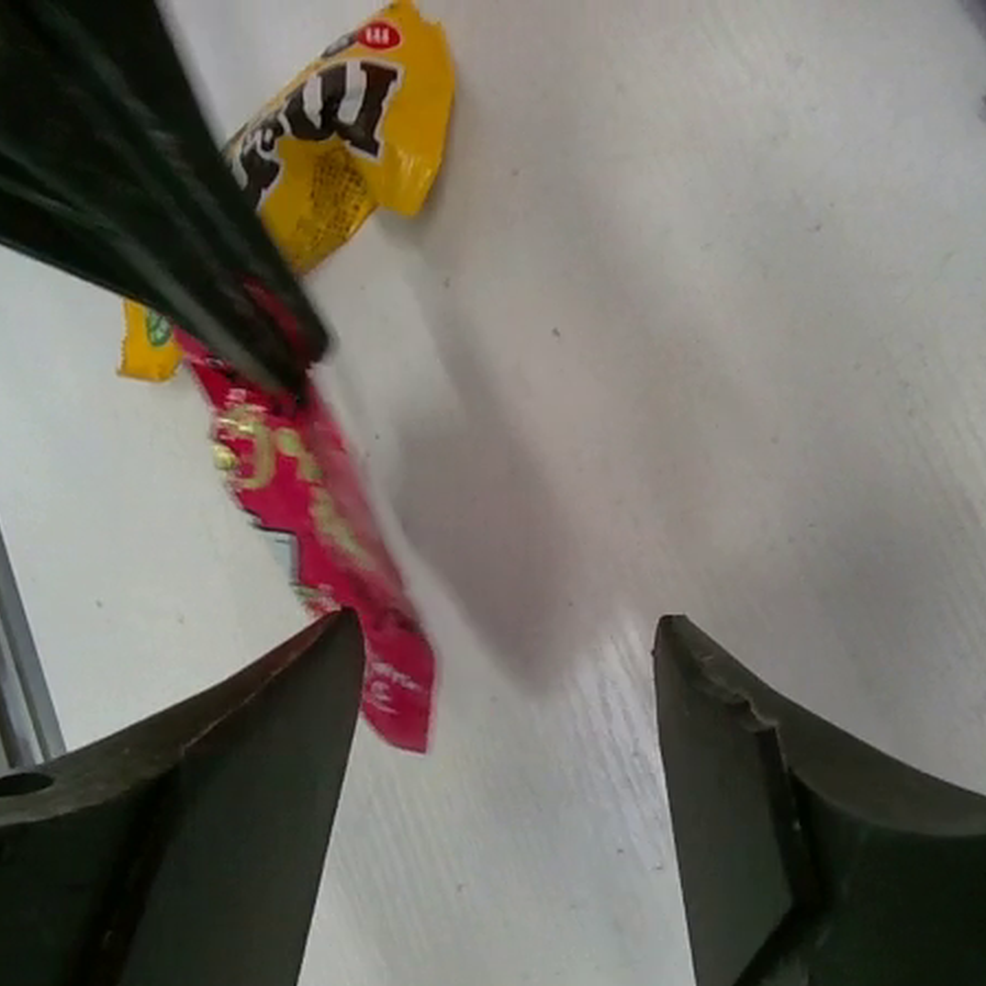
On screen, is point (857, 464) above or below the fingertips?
Above.
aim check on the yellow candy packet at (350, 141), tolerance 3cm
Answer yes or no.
No.
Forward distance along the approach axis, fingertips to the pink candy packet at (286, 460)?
Around 32mm.
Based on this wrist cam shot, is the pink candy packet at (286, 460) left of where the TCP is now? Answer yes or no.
Yes.
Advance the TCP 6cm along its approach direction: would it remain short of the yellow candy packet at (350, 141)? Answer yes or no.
Yes.
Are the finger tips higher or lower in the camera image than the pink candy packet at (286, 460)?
Lower.
